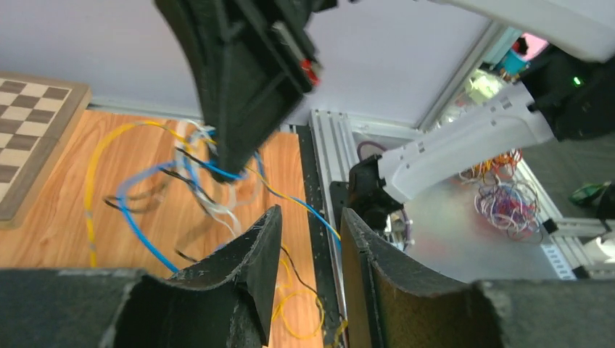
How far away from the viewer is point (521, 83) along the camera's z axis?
0.34m

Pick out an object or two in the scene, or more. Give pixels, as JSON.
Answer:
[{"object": "held cables", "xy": [210, 170]}]

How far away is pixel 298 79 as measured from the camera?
0.21 m

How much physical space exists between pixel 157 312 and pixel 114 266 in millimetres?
467

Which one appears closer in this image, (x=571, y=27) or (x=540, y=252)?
(x=571, y=27)

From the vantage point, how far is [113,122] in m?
0.56

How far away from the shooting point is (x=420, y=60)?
26.07 inches

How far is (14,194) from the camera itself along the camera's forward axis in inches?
16.29

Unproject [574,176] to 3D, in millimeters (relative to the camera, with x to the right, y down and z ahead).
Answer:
(1998, -3, 2373)

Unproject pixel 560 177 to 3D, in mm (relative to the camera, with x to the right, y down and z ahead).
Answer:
(1845, 8, 2314)

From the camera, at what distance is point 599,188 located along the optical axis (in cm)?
207.3

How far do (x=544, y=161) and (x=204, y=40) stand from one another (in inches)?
113.61

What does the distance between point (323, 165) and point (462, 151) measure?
30.7 cm

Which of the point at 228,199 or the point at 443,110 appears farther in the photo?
the point at 443,110

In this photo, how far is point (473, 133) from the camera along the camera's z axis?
357 mm

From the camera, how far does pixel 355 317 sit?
94 millimetres

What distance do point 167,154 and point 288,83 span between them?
0.41m

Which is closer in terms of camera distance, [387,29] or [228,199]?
[228,199]
